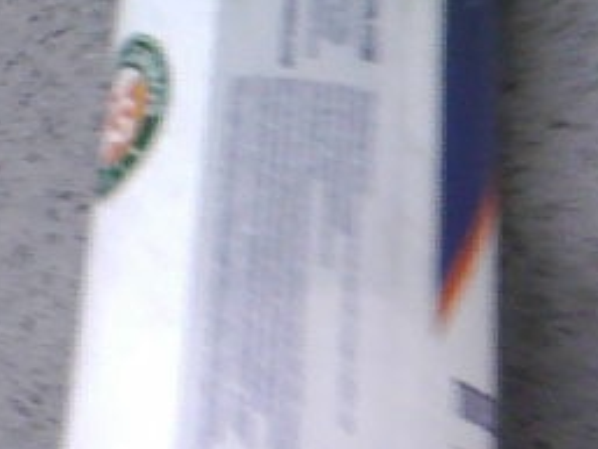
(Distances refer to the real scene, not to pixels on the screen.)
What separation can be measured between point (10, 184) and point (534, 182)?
12.2cm

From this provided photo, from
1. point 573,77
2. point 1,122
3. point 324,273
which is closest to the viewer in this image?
point 324,273

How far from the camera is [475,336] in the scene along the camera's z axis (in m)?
0.19

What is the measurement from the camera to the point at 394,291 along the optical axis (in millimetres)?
181

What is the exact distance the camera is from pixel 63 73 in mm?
284

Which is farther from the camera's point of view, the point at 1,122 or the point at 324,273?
the point at 1,122

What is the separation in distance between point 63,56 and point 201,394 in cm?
13.8

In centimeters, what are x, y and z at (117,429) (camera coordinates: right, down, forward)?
(-2.8, 3.2, 17.8)

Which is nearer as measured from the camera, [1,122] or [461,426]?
[461,426]

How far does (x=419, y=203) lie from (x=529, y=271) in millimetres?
65

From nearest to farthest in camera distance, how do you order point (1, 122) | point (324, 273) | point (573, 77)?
point (324, 273)
point (573, 77)
point (1, 122)

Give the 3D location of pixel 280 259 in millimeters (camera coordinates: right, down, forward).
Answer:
(-3, 5, 179)

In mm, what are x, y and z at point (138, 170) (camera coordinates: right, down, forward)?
(-27, -9, 195)

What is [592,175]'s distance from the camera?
24.8 centimetres

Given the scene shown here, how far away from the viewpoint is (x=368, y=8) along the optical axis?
0.20 m

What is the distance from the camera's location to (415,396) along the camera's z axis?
0.18m

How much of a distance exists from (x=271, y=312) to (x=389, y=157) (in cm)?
3.3

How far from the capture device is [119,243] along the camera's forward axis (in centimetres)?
19.2

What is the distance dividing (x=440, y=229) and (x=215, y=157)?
0.04 m

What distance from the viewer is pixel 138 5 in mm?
208

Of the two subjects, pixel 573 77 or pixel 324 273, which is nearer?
pixel 324 273

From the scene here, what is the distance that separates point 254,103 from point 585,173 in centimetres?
9.2

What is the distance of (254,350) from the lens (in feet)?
0.57
